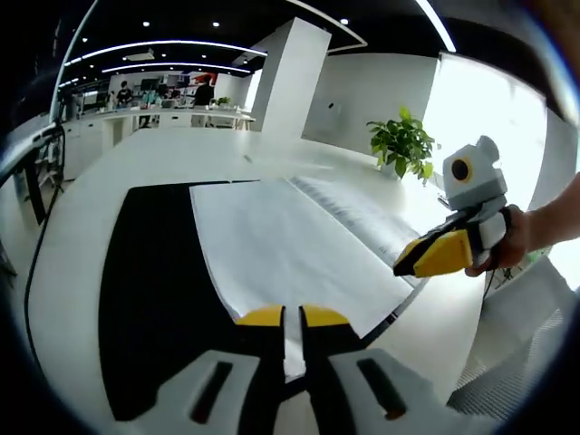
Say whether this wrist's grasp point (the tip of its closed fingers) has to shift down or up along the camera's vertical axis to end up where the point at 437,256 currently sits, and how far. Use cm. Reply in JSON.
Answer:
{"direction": "up", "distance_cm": 3.3}

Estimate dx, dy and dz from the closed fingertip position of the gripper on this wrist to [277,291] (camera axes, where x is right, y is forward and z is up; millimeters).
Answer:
(-16, 40, -5)

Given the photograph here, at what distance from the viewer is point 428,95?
171.4 centimetres

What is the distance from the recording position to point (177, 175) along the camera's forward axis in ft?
1.009

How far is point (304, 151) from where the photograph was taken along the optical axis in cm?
75.4

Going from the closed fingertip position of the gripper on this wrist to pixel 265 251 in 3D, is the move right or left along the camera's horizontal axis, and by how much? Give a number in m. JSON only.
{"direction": "left", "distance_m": 0.031}

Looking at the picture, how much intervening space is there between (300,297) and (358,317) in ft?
0.182

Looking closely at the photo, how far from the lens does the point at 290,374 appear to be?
95mm

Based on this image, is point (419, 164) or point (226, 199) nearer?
point (226, 199)

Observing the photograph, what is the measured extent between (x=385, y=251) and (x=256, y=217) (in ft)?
0.583

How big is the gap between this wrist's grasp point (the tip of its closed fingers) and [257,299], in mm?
44

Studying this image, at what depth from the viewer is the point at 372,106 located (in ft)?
8.200

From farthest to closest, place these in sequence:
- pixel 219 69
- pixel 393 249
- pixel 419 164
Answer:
pixel 219 69, pixel 419 164, pixel 393 249

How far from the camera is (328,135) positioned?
330.3 cm

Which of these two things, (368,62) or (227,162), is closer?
(227,162)

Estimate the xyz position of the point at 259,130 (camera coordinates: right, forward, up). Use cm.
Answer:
(-50.3, 267.2, 132.5)

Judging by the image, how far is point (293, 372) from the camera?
0.097 meters

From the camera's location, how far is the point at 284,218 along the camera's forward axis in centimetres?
25.4

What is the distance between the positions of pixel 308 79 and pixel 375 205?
2.959 meters

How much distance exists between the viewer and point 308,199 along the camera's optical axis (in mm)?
314

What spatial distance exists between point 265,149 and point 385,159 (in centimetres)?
56.3

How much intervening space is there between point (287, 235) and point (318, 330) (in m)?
0.153

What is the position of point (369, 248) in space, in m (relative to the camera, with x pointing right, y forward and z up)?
(0.099, 0.232, -0.040)

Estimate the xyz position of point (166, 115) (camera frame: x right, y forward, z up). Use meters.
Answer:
(-1.441, 1.593, 1.168)

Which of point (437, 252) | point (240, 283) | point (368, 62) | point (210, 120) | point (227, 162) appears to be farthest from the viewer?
point (210, 120)

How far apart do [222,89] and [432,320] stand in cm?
755.2

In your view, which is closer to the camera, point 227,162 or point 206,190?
point 206,190
